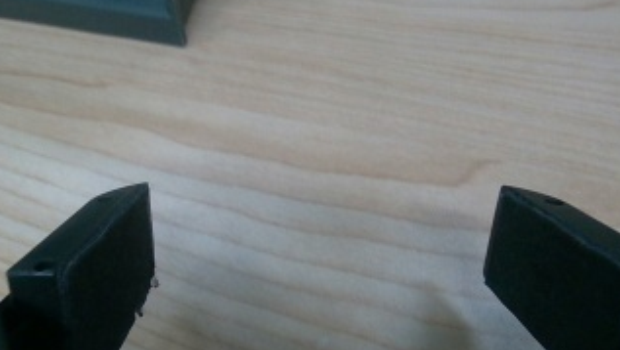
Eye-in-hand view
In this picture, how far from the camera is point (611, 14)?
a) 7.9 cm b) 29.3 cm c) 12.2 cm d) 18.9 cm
d
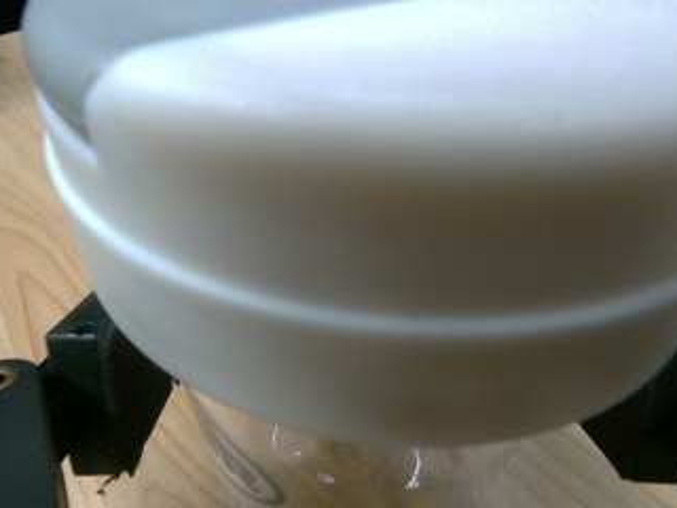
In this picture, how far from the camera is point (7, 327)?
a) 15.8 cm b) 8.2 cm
a
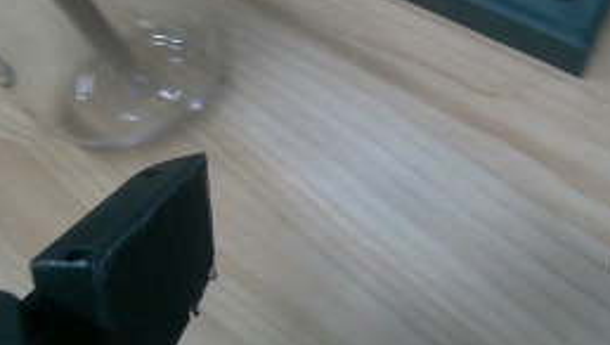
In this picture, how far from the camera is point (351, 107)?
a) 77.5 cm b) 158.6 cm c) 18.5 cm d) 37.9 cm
c
